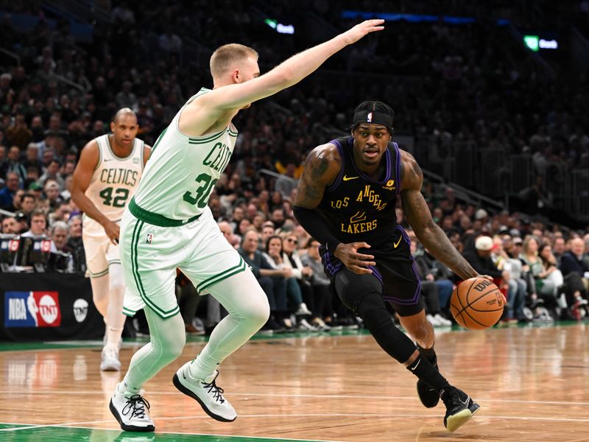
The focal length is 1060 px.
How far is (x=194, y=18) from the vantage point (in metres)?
27.0

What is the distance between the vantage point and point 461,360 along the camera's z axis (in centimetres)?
1087

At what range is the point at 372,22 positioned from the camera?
17.5 feet

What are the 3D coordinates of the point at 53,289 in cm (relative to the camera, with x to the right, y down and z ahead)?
(-295, 84, 1298)

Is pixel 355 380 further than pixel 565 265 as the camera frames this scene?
No

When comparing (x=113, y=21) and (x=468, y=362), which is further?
(x=113, y=21)

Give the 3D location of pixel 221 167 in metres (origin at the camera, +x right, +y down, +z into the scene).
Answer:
(-0.40, -0.29, 5.80)

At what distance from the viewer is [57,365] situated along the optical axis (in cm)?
997

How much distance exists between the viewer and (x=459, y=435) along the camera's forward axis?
5730 mm

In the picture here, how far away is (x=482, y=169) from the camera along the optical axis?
28.0m

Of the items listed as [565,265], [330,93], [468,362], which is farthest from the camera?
[330,93]

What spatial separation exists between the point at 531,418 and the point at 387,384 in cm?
220

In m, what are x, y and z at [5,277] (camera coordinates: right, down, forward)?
(-3.37, 0.66, 12.40)

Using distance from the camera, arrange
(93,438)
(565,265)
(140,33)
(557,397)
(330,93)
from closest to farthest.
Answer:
(93,438), (557,397), (565,265), (140,33), (330,93)

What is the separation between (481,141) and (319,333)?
562 inches

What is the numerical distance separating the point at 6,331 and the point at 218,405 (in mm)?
7199

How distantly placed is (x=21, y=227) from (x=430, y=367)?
8774 millimetres

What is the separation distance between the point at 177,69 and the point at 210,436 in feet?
60.4

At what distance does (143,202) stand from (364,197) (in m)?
1.46

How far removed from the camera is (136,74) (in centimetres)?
2205

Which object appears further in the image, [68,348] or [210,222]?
[68,348]

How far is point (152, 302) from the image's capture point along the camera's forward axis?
5.76 metres

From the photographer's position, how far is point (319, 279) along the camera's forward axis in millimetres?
15961
